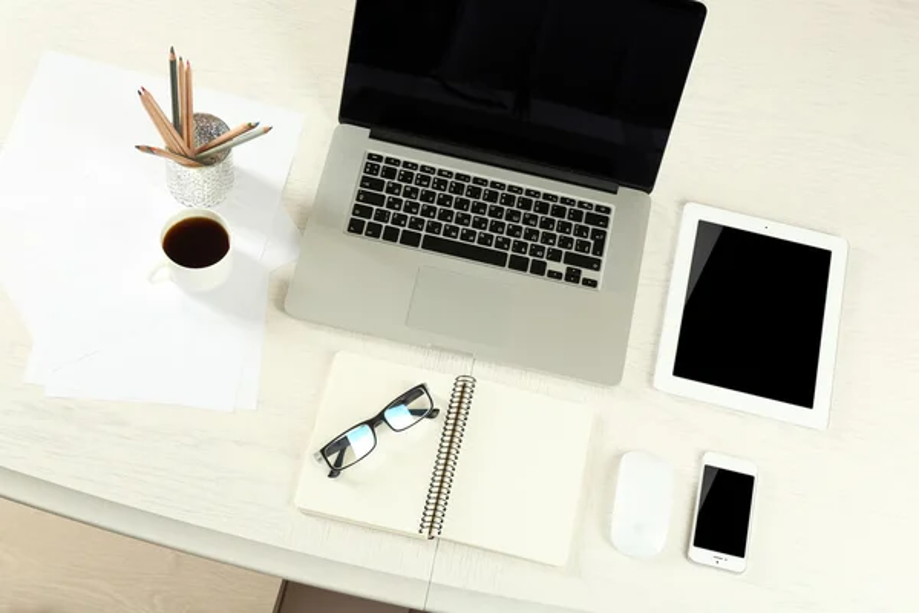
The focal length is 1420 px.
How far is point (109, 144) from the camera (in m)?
1.612
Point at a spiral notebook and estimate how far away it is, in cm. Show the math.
Location: (455, 463)
Opposite edges: (314, 435), (581, 488)
Apparent size = sqrt((581 - 314)^2 + (488 - 435)^2) = 272 px
Real size ≈ 28.9 cm
Depth = focal length * real size / apparent size = 1420 * 28.9 / 272 = 150.9 cm
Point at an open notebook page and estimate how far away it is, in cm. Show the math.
Location: (392, 455)
Opposite edges: (363, 523), (386, 362)
Apparent size = sqrt((386 - 363)^2 + (523 - 362)^2) = 163 px
Real size ≈ 17.2 cm
Depth = focal length * real size / apparent size = 1420 * 17.2 / 163 = 149.8 cm
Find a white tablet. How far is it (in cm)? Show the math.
Location: (752, 316)
Opposite edges: (729, 212), (774, 417)
Apparent size = sqrt((774 - 729)^2 + (417 - 212)^2) = 210 px
Real size ≈ 23.5 cm
Depth = focal length * real size / apparent size = 1420 * 23.5 / 210 = 158.9 cm
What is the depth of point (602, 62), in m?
1.521
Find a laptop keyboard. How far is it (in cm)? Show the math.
Location: (480, 219)
Opposite edges: (357, 192), (605, 247)
Apparent size = sqrt((605 - 357)^2 + (247 - 192)^2) = 254 px
Real size ≈ 28.6 cm
Depth = focal length * real size / apparent size = 1420 * 28.6 / 254 = 159.9 cm
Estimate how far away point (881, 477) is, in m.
1.548
